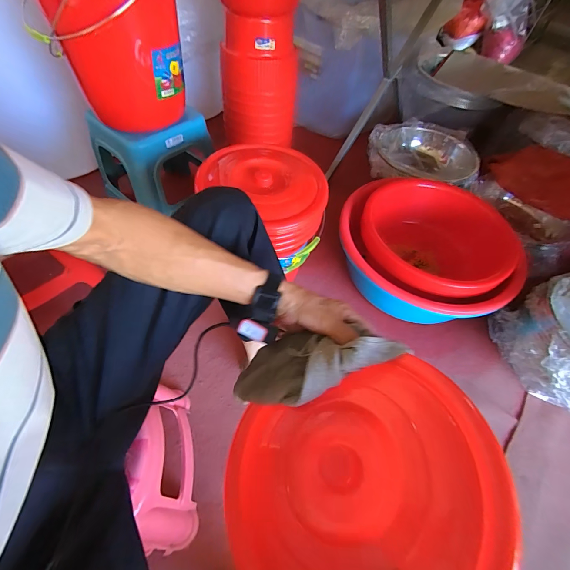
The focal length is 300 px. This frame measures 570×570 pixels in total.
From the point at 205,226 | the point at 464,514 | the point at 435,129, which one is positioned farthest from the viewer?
the point at 435,129

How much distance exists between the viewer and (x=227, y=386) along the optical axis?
2.529ft

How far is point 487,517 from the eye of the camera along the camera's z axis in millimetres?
267

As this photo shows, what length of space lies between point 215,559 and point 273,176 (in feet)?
2.589

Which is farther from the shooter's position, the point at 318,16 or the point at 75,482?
the point at 318,16

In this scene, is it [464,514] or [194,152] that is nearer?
[464,514]

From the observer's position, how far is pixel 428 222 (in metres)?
1.026

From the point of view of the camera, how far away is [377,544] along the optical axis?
0.921 ft

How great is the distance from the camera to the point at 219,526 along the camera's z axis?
0.613 meters

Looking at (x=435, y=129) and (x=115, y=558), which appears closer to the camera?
(x=115, y=558)

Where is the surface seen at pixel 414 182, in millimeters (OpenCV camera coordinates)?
(420, -333, 988)

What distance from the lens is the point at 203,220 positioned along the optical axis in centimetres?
45.5

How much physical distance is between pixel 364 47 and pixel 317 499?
137.4 centimetres

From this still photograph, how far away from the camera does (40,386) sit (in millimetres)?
288

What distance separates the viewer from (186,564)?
0.573m

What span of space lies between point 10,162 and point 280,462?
38.9 centimetres

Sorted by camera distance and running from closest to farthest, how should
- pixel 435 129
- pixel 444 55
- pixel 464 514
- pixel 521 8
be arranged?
pixel 464 514 → pixel 435 129 → pixel 444 55 → pixel 521 8

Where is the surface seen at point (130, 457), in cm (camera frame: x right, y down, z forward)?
(-23.0, 25.5, 45.2)

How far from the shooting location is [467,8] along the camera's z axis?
6.307 ft

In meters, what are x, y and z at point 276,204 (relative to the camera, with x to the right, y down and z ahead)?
(-0.019, -0.179, 0.675)

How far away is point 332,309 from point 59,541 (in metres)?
0.377

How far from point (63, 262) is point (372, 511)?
33.29 inches

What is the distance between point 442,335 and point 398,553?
2.433 feet
